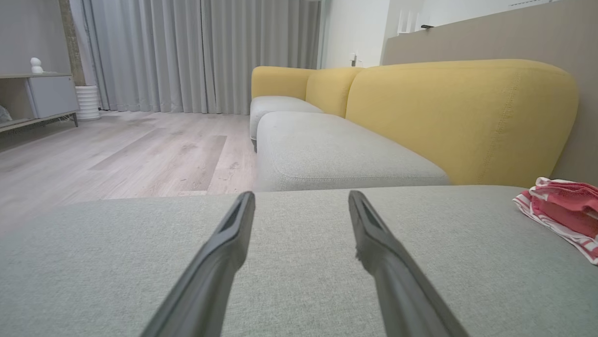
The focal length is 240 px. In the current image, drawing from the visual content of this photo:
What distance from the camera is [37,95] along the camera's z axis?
70.26 inches

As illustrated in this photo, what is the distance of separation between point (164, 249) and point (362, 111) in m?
1.348

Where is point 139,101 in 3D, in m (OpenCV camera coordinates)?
(-2.161, -0.912, 3.232)

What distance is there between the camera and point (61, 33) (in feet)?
7.592

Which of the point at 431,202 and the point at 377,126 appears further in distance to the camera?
the point at 377,126

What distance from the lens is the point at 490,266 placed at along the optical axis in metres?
0.261

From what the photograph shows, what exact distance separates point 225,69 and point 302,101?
64.42 inches

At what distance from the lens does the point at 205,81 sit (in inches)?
130.81

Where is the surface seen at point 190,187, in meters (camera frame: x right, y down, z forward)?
(-0.561, 0.100, 1.228)

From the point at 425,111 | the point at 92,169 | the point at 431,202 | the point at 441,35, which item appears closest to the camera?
the point at 431,202

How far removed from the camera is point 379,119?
1.230 m

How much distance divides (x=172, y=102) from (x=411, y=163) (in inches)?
135.26

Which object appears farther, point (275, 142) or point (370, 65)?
point (370, 65)

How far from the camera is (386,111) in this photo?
1.171 m

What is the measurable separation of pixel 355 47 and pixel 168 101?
256.2cm

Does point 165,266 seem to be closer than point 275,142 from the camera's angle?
Yes

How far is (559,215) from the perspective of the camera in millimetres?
338

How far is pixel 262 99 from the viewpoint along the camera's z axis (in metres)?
2.307

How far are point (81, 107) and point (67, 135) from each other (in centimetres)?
62.3

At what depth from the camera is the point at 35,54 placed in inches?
83.75

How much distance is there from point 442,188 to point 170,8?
3708mm

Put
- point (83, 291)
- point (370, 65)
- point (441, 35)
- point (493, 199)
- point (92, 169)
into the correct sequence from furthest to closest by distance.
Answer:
1. point (370, 65)
2. point (92, 169)
3. point (441, 35)
4. point (493, 199)
5. point (83, 291)

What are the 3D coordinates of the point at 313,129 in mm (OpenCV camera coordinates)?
(61, -164, 1023)
